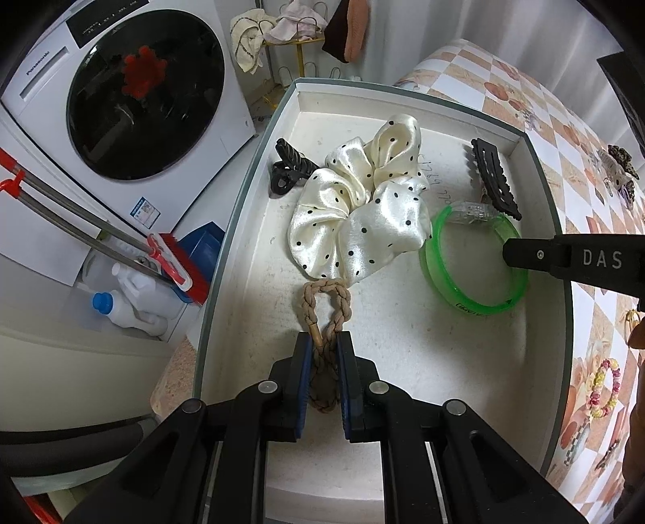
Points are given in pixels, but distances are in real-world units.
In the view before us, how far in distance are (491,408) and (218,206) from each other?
0.92m

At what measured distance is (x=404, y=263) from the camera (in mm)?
142

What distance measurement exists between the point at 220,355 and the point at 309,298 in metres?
0.06

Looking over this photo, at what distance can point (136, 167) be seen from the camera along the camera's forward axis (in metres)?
0.49

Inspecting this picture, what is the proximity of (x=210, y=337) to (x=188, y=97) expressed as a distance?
741 mm

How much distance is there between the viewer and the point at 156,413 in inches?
5.02

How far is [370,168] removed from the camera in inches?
5.21

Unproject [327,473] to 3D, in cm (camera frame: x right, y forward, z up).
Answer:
(0.1, 11.0, -11.4)

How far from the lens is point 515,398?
4.57 inches

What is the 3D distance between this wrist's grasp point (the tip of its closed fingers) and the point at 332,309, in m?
0.02

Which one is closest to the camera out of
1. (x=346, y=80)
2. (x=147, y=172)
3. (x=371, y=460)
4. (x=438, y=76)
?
(x=371, y=460)

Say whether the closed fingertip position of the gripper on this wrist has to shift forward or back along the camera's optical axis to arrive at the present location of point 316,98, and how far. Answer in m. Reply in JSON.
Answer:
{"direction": "forward", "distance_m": 0.040}

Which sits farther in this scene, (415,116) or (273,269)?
(415,116)

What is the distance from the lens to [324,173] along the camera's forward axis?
0.419ft

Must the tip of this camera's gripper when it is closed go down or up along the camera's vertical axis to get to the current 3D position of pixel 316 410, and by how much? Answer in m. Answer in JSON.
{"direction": "down", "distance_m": 0.038}

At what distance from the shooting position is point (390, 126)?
0.11 metres

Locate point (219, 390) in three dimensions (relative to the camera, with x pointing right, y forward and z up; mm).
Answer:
(-58, 118, -63)

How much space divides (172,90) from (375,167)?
2.243 feet

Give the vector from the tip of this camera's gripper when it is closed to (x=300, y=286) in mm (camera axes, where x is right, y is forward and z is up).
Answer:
(-14, 10, 29)

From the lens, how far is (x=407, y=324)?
13.2 centimetres

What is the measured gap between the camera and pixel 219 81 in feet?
1.79

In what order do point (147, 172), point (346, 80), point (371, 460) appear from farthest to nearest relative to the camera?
point (147, 172)
point (346, 80)
point (371, 460)

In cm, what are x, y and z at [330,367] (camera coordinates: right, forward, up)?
(0.3, 12.2, -4.7)

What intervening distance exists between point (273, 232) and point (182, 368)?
0.11 metres

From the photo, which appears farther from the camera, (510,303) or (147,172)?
(147,172)

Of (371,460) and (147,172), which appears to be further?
(147,172)

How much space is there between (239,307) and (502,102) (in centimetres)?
38.8
